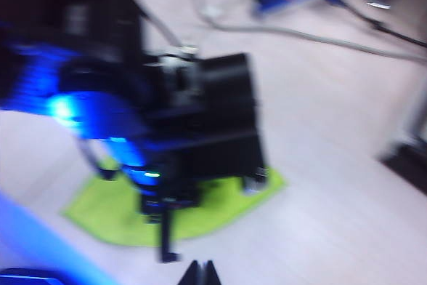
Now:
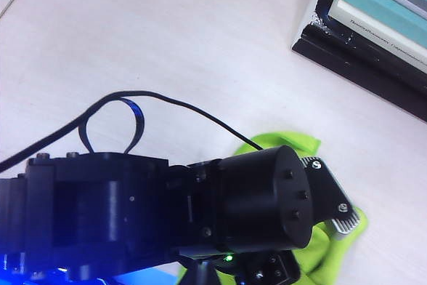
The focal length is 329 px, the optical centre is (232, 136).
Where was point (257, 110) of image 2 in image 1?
[337, 214]
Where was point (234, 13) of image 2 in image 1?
[326, 117]
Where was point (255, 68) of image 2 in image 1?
[340, 172]
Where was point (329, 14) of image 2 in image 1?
[420, 134]
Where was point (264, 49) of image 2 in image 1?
[350, 155]
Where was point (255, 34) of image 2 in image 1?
[343, 139]
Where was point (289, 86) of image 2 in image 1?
[371, 194]
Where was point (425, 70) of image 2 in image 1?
out of view
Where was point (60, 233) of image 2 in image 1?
on the gripper
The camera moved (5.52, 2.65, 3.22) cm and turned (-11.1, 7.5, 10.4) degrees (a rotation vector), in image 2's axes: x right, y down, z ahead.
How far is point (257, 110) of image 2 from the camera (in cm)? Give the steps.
Match in image 1: (337, 214)
Lens distortion: small
With the camera's turn undone = (337, 214) rotated by (11.1, -7.5, -10.4) degrees = (296, 132)
Parallax in x = 296 - 257 = 39 px
Pixels from centre = 296 - 232 = 64 px
Depth = (focal length × move right - pixels from centre × move ahead) / parallax = (329 × 5.52 - 64 × 3.22) / 39 = (1816.08 - 206.08) / 39 = 1610 / 39 = 41.3 cm
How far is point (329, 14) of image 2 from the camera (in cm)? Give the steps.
Match in image 1: (420, 134)
Lens distortion: small
With the camera's turn undone = (420, 134) rotated by (11.1, -7.5, -10.4) degrees = (362, 42)
Parallax in x = 362 - 329 = 33 px
Pixels from centre = 362 - 232 = 130 px
Depth = (focal length × move right - pixels from centre × move ahead) / parallax = (329 × 5.52 - 130 × 3.22) / 33 = (1816.08 - 418.6) / 33 = 1397.48 / 33 = 42.3 cm
